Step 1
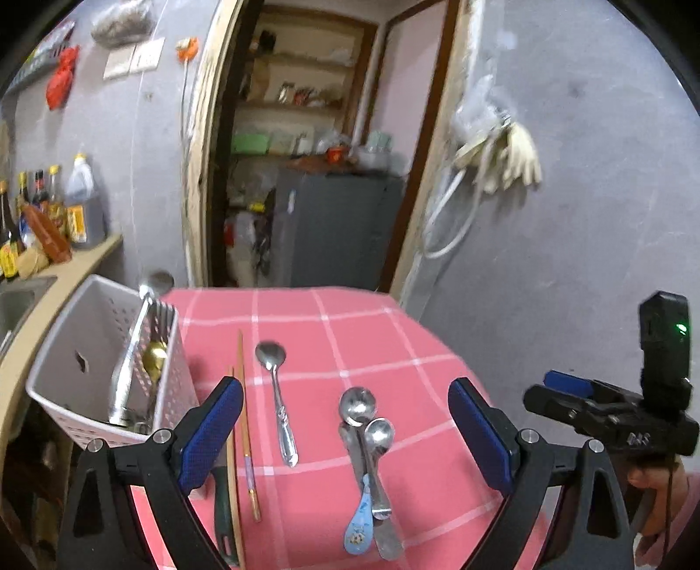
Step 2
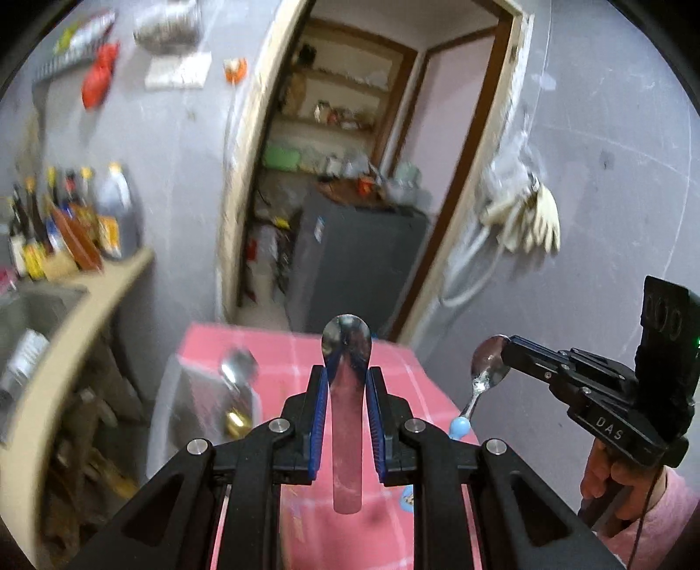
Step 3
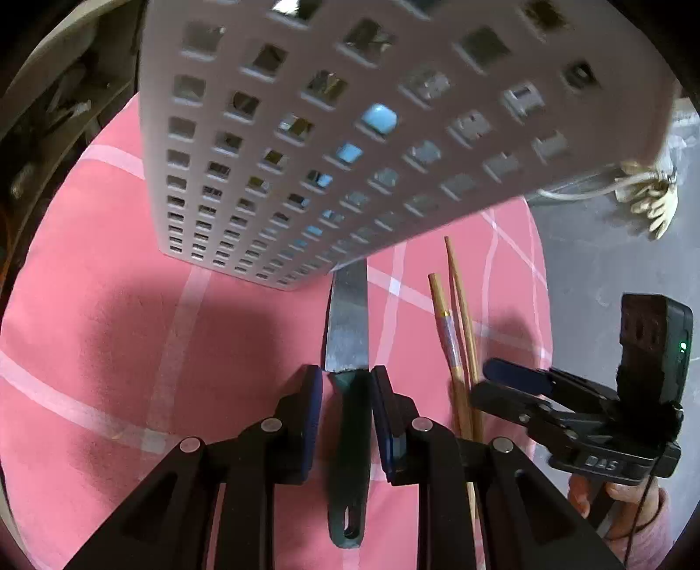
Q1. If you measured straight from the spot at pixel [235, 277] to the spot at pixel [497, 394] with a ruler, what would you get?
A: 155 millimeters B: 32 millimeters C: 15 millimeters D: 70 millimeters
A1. A

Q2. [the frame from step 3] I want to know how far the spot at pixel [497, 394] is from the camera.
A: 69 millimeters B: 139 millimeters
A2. B

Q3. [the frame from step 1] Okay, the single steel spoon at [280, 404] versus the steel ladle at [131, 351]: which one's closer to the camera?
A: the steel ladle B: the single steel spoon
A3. A

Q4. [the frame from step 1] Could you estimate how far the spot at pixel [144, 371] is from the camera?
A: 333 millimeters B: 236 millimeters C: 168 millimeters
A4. C

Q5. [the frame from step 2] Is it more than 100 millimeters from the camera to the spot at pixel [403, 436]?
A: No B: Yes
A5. A

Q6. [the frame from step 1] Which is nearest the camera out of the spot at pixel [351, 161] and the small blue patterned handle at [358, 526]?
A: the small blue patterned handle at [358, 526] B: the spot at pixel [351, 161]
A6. A

